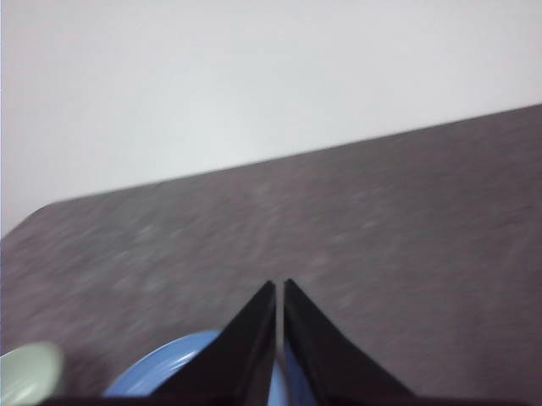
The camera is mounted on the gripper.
1. Operator question: how far should I jog the arm left/right and up/down to center on the blue plate at (161, 373)?
123 millimetres left; 243 millimetres down
2. what is distance of the blue plate at (161, 373) to the camera
roughly 404 millimetres
